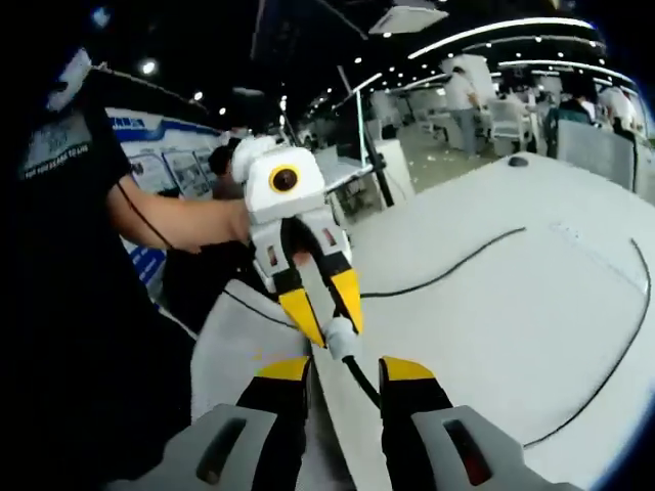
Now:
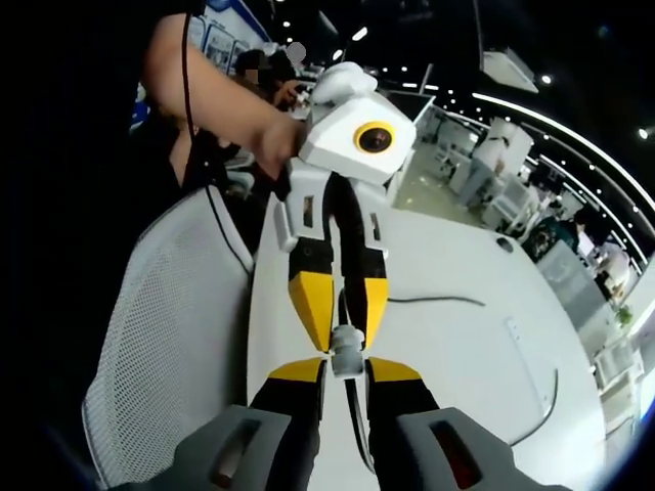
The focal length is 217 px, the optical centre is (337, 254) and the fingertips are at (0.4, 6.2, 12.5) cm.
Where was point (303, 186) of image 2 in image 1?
[264, 241]
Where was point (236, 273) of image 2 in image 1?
[292, 336]
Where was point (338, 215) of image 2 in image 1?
[303, 245]
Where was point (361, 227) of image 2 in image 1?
[317, 244]
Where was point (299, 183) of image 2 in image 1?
[260, 240]
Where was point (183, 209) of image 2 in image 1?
[214, 308]
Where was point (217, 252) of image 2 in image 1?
[260, 326]
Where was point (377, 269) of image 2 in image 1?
[339, 266]
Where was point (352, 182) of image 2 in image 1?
[299, 217]
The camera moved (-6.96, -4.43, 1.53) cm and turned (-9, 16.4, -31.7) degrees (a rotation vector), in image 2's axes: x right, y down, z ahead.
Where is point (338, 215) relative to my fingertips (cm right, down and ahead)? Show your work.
Match in image 1: (303, 245)
Lens distortion: small
Corrected for the turn = (303, 245) rotated by (9, -16.4, 31.7) degrees = (257, 173)
Parallax in x = 257 - 338 = -81 px
Pixels from centre = 257 - 337 = -80 px
Depth = (focal length × move right - pixels from centre × move ahead) / parallax = (217 × (-6.96) - (-80) × 1.53) / (-81) = (-1510.32 - (-122.4)) / (-81) = -1387.92 / (-81) = 17.1 cm
Right of the camera = (x - centre x) × depth / focal length = (338 - 337) × 17.1 / 217 = 0.1 cm
Down from the camera = (y - centre y) × depth / focal length = (215 - 254) × 17.1 / 217 = -3.1 cm
From the fingertips = (right, down, depth) - fingertips = (0.1, -3.1, 17.1) - (0.4, 6.2, 12.5) = (-0.3, -9.3, 4.6) cm
Is that point where the fingertips would close? no
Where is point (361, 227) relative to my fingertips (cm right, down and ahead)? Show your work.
Match in image 1: (317, 244)
Lens distortion: small
Corrected for the turn = (317, 244) rotated by (9, -16.4, 31.7) degrees = (272, 181)
Parallax in x = 272 - 361 = -89 px
Pixels from centre = 272 - 337 = -65 px
Depth = (focal length × move right - pixels from centre × move ahead) / parallax = (217 × (-6.96) - (-65) × 1.53) / (-89) = (-1510.32 - (-99.45)) / (-89) = -1410.87 / (-89) = 15.9 cm
Right of the camera = (x - centre x) × depth / focal length = (361 - 337) × 15.9 / 217 = 1.8 cm
Down from the camera = (y - centre y) × depth / focal length = (227 - 254) × 15.9 / 217 = -2.0 cm
From the fingertips = (right, down, depth) - fingertips = (1.8, -2.0, 15.9) - (0.4, 6.2, 12.5) = (1.4, -8.2, 3.4) cm
Is that point where the fingertips would close? no
